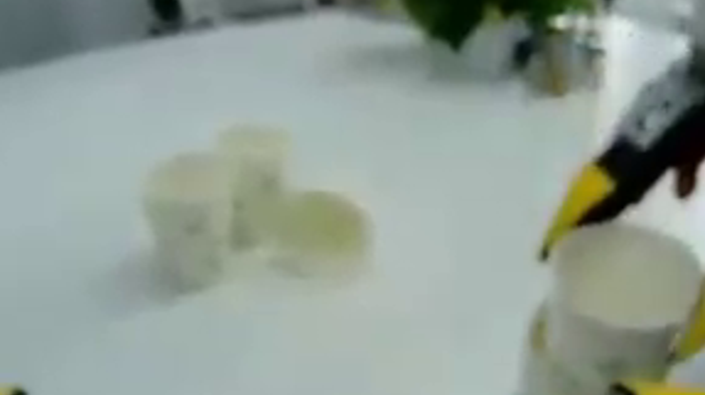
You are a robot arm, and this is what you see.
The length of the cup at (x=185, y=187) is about 10 cm.
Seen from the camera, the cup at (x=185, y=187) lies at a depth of 36 cm.
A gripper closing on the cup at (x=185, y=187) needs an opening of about 6 cm.
